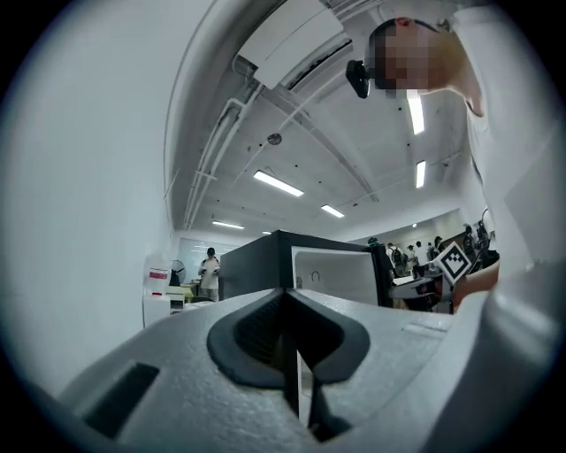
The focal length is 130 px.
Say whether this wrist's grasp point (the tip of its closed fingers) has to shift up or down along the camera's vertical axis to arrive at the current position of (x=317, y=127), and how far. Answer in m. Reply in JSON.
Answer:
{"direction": "up", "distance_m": 1.736}

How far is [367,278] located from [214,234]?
5356 mm

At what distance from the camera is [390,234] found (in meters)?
4.408

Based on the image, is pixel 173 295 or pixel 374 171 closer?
pixel 173 295

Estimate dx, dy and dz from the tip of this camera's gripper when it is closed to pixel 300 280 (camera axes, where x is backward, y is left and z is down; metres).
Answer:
(-0.348, -0.052, 0.147)

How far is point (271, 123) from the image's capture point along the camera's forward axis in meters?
2.098

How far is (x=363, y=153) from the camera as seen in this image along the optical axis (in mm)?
2616

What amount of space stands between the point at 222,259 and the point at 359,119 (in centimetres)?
296.2

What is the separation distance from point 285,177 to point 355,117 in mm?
2254

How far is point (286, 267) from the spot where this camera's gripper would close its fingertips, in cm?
6.8

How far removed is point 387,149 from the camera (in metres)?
2.408

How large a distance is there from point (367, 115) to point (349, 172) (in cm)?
156.0

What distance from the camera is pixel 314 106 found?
1.737 meters

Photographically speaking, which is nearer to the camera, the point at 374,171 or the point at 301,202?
the point at 374,171

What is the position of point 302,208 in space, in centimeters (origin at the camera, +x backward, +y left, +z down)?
(-535.6, -78.7, -64.8)

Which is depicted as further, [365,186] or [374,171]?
[365,186]

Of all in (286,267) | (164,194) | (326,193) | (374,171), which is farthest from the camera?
(326,193)

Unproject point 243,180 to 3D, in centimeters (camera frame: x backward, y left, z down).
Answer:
(-360.4, 112.7, -125.6)

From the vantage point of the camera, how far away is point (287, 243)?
19.2cm

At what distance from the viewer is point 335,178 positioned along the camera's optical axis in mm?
3652

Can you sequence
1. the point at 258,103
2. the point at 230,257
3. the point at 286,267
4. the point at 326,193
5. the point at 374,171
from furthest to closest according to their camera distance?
the point at 326,193
the point at 374,171
the point at 258,103
the point at 230,257
the point at 286,267

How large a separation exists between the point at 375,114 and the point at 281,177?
2644 mm

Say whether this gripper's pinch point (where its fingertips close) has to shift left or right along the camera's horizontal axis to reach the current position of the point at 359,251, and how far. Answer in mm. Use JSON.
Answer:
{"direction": "right", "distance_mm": 214}

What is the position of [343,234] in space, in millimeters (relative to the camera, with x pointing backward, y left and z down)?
(-5464, -2587, 419)

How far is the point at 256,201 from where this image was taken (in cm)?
470.7

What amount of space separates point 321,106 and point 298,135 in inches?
29.09

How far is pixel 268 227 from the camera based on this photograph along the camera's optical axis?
20.532ft
